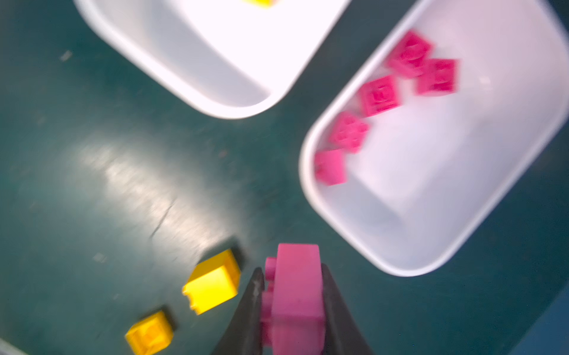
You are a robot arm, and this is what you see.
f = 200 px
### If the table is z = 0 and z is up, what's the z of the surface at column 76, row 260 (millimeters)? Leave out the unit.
0

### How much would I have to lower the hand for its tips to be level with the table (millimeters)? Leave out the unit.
129

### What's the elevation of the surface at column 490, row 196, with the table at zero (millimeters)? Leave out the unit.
65

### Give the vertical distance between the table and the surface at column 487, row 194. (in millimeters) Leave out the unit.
62

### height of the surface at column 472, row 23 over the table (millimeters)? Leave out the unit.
27

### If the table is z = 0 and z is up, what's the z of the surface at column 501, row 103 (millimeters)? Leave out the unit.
23

